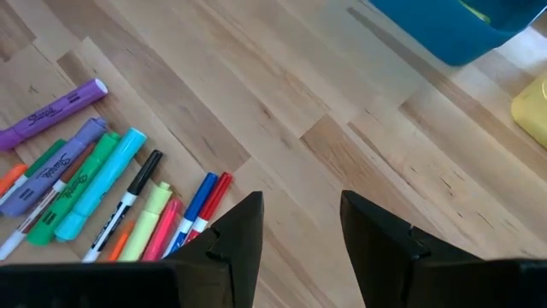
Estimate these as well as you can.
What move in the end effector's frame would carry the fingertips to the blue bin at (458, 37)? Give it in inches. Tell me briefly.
Move 5.9 inches right, 2.7 inches up and 6.7 inches forward.
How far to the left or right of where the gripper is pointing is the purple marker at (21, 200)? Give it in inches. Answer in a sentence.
The horizontal offset in the image from the tool tip to the purple marker at (21, 200) is 10.0 inches left.
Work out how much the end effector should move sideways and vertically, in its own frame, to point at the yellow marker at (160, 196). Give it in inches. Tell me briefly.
The gripper should go 4.7 inches left and 2.8 inches down.
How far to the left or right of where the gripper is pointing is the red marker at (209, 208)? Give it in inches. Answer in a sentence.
The horizontal offset in the image from the tool tip to the red marker at (209, 208) is 2.9 inches left.
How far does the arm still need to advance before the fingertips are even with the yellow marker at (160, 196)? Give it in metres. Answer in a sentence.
Counting only the direction the gripper points, the yellow marker at (160, 196) is ahead of the jaw tips by 0.132 metres.
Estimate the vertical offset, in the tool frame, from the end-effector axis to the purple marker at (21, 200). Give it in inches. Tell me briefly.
Move 3.1 inches down.
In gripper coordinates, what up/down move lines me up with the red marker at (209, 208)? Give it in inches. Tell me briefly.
It's 3.2 inches down.
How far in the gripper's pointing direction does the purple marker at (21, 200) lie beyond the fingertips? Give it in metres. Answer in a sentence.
The approach-axis offset between the TCP and the purple marker at (21, 200) is 0.134 metres.
